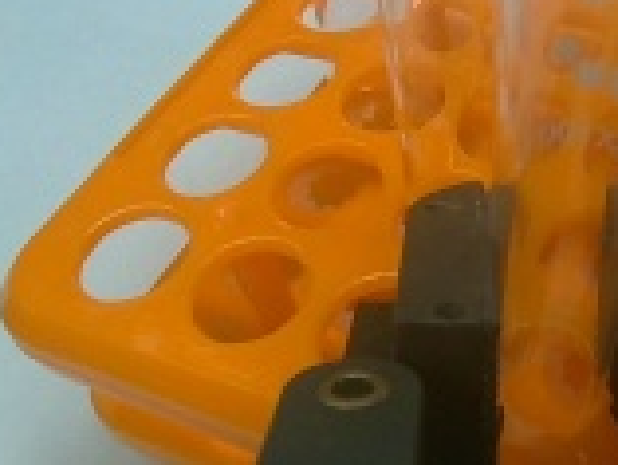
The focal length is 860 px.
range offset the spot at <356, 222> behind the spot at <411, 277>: 0.046 m
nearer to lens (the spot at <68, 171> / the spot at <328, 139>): the spot at <328, 139>
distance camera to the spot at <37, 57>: 0.278 m
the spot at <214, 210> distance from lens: 0.143 m
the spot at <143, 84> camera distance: 0.255 m
